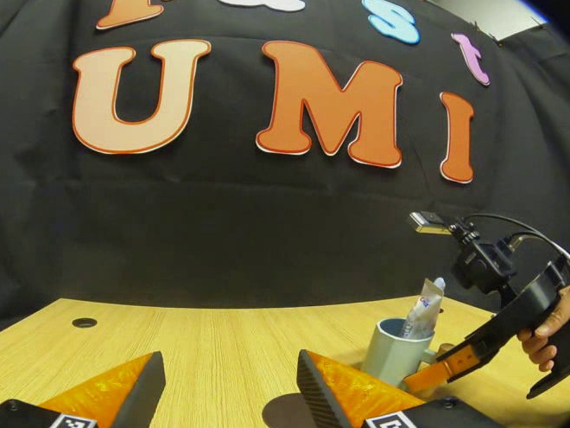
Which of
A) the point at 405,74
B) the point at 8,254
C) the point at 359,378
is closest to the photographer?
the point at 359,378

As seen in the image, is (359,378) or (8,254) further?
(8,254)

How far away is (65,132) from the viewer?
496 mm

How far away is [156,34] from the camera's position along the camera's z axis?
52.0cm

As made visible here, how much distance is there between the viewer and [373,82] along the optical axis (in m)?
0.673

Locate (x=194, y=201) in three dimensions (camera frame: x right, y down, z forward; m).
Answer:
(-0.199, -0.033, 0.590)

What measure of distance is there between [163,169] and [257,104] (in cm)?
27.8

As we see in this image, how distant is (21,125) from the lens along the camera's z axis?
1.345 feet

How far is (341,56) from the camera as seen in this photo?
0.649 meters

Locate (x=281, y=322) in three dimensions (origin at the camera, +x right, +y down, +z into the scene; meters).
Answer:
(0.001, 0.276, 0.581)

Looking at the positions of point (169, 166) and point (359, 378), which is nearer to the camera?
point (359, 378)

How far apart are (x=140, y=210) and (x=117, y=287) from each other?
0.223m

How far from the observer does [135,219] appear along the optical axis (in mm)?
557

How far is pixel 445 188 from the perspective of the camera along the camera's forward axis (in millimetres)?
748

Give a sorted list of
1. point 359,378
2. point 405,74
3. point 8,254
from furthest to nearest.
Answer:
point 405,74
point 8,254
point 359,378

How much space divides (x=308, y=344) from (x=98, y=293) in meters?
0.511

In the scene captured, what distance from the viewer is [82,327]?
410mm

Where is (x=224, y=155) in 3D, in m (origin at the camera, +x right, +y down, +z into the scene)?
(-0.129, -0.150, 0.595)

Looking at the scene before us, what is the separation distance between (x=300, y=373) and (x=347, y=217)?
588 millimetres

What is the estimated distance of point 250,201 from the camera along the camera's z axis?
0.624 metres

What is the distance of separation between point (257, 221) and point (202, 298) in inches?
9.63

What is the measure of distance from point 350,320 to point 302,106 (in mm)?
586
